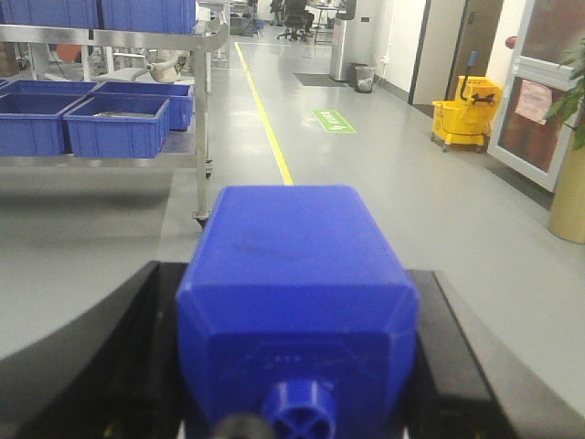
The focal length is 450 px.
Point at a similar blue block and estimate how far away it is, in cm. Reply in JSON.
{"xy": [292, 256], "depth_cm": 9.0}
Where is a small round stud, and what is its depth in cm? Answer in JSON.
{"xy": [300, 412], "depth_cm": 7.4}
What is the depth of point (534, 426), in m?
0.06
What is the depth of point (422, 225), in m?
2.29
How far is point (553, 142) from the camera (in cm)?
259.7
